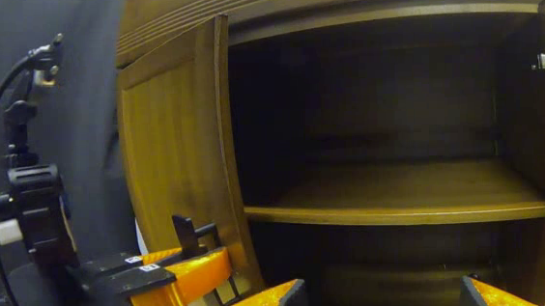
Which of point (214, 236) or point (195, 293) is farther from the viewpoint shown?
point (214, 236)

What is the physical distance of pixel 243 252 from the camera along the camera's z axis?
1.000 ft

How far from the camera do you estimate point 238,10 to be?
31.2 centimetres

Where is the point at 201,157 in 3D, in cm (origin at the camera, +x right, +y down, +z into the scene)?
(-7.7, 0.6, 32.6)

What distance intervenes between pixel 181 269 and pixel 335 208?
0.185 metres

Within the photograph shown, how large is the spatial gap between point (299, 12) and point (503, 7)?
0.196 metres

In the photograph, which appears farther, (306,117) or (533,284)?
(306,117)

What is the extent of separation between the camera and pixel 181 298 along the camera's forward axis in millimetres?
211

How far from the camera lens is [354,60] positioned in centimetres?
62.0

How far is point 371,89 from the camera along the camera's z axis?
615 mm

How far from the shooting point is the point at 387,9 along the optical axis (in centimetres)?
24.2

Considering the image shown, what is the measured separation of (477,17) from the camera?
0.227 m

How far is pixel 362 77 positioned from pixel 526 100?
38.2cm

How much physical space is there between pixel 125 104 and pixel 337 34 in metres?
0.342

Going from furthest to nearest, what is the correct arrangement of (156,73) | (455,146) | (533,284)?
1. (455,146)
2. (156,73)
3. (533,284)

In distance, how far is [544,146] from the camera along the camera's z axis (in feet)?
0.702

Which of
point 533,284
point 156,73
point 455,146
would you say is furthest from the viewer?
point 455,146

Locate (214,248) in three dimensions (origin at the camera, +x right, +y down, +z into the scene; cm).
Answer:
(-6.9, 11.2, 31.6)

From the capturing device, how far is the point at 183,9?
364 millimetres

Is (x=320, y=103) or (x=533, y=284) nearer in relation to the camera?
(x=533, y=284)

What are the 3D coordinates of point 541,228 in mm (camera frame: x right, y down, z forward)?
(266, 93, 218)

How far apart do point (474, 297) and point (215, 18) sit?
32.8 centimetres

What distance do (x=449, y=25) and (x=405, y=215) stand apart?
248mm
